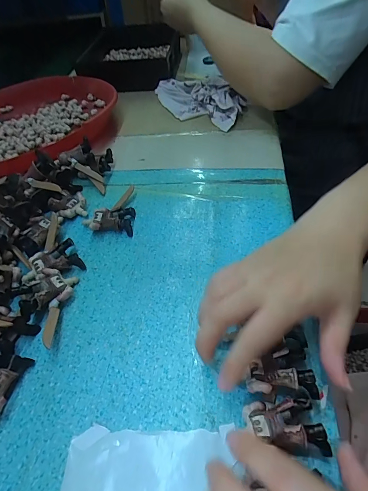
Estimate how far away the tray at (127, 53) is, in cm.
64.3
